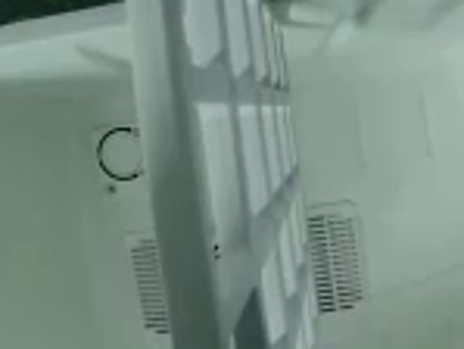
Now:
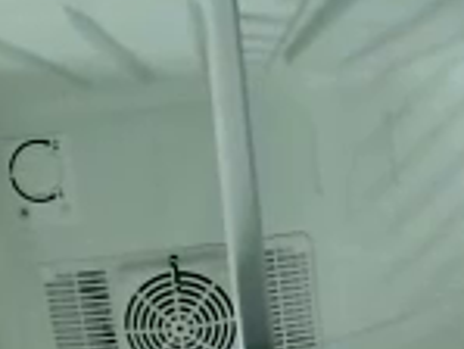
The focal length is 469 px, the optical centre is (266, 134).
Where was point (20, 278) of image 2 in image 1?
[108, 245]
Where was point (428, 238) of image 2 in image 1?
[460, 205]
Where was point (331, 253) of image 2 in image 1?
[375, 219]
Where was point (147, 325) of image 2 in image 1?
hidden
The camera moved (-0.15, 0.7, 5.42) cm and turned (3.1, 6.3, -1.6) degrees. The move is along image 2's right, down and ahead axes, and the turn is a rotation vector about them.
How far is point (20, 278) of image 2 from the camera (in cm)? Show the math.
In image 1: (108, 245)
Lens distortion: too large to triangulate
Depth by eye ≈ 31.8 cm
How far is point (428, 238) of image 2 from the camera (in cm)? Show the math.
In image 1: (460, 205)
Lens distortion: too large to triangulate
Depth by eye ≈ 34.9 cm
